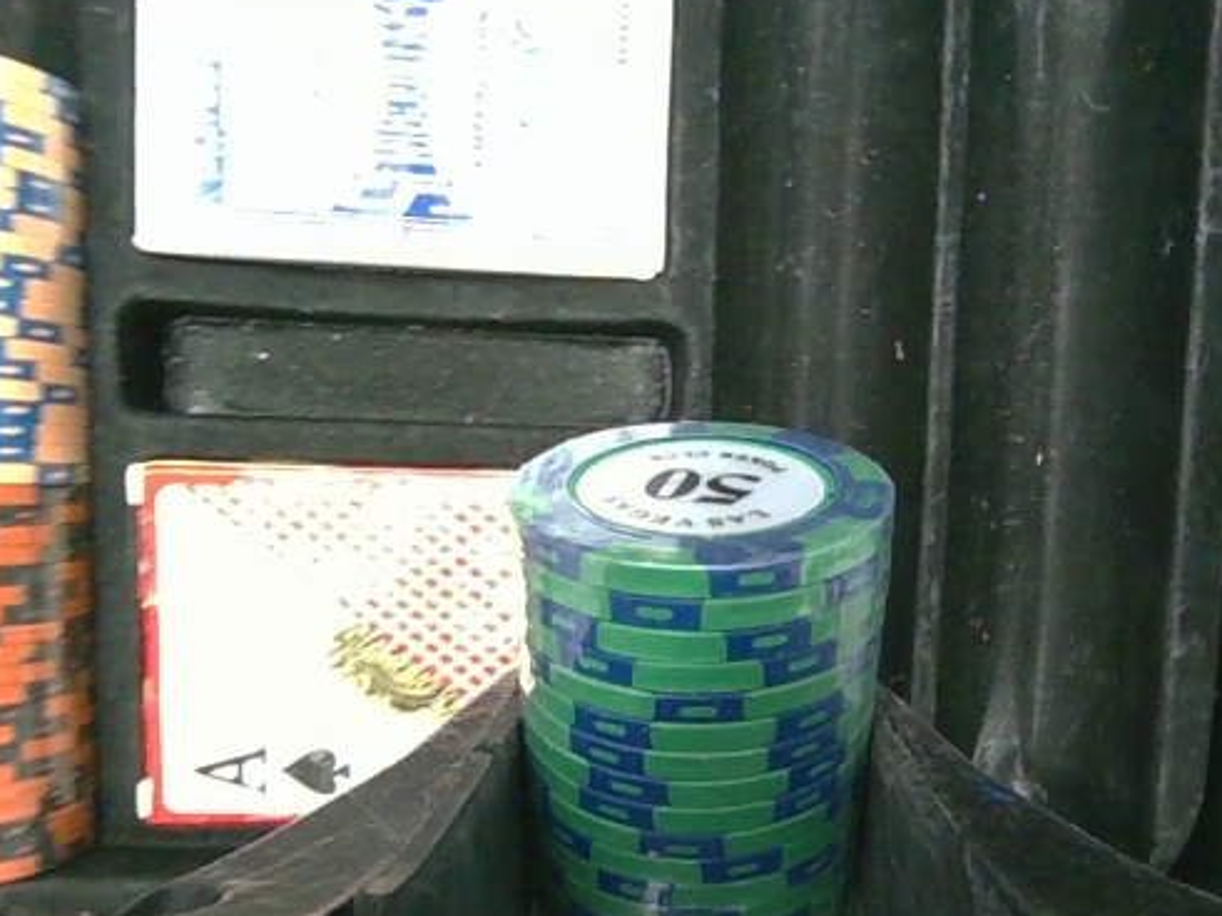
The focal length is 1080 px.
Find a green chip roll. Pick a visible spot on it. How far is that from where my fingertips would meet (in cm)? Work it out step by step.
Where the fingertips would meet: pixel (695, 703), depth ≈ 14.9 cm
Green chip roll: pixel (705, 738), depth ≈ 10.6 cm
Forward = object depth - fingertip depth = 10.6 - 14.9 = -4.3 cm
Right of the fingertips ≈ 0.2 cm
Down from the fingertips ≈ -0.2 cm
Straight-line distance = sqrt(forward^2 + right^2 + down^2) = sqrt((-4.3)^2 + 0.2^2 + (-0.2)^2) = 4.3 cm
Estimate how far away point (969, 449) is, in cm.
21.6
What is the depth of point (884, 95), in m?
0.207
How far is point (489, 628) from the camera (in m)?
0.195
